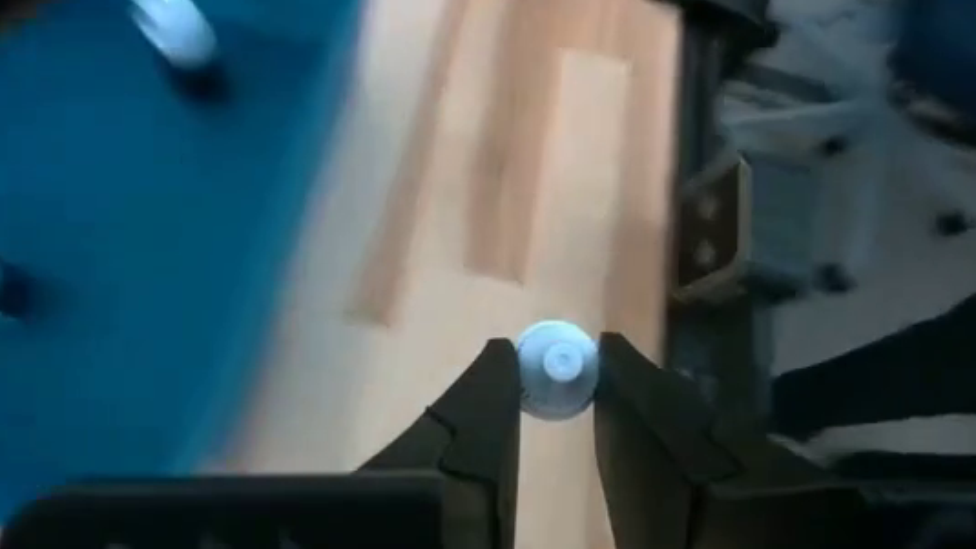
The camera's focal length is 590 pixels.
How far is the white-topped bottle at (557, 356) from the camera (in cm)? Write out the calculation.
True size ≈ 1.8 cm
Opposite edges: (557, 321), (557, 420)
Size in pixels = 420 - 321 = 99 px
Distance from the camera = focal length × true size / size in pixels = 590 × 1.8 / 99 = 10.7 cm
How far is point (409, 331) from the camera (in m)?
0.204
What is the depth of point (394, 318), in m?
0.204
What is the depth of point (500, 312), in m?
0.214
